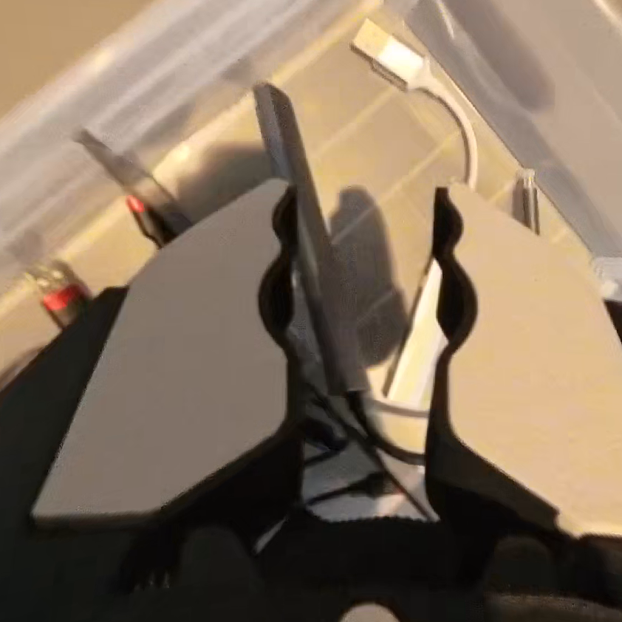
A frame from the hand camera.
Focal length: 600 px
1. Please determine how far apart the metal plug near [397, 66] and the dark slim hub near [324, 267] are.
[A] 185 mm [B] 98 mm
[B]
2. Tell me whether the surface at [597, 29] is closer to the camera than the dark slim hub near [324, 267].
[A] Yes [B] No
[A]
3. The surface at [196, 329] further away than the metal plug near [397, 66]?
[A] No [B] Yes
[A]
4. How far does the surface at [278, 462] lie from the point of view of this shot?
[A] 75 mm [B] 17 mm [C] 36 mm [D] 159 mm
[A]
5. Tell me how far into the scene the surface at [442, 598] sits, measured from the camera.
[A] 57 mm [B] 27 mm [C] 248 mm [D] 118 mm
[A]
